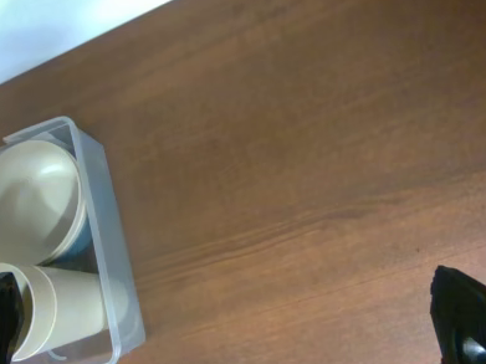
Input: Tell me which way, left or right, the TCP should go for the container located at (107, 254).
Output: Left
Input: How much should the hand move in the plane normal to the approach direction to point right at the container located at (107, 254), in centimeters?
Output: Left by 13.3 cm, then down by 25.2 cm
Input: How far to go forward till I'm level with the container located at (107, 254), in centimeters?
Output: 31.9 cm
